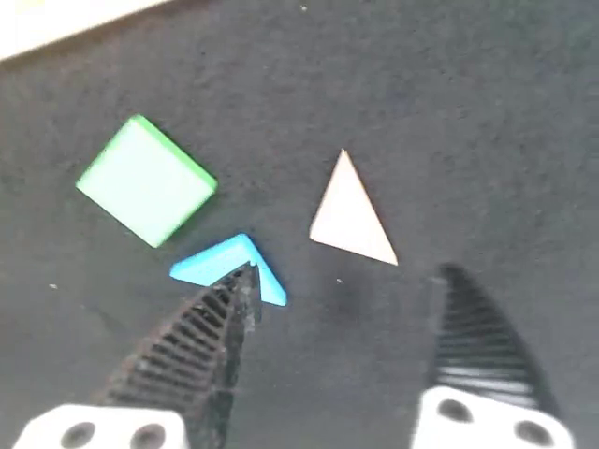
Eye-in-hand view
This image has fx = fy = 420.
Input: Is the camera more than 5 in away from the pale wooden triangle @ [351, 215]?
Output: yes
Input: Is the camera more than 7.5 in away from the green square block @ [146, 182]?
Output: no
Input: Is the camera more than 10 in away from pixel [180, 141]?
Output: no
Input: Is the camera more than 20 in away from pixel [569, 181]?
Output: no
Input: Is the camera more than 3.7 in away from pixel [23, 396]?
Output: yes
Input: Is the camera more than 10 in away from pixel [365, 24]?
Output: no
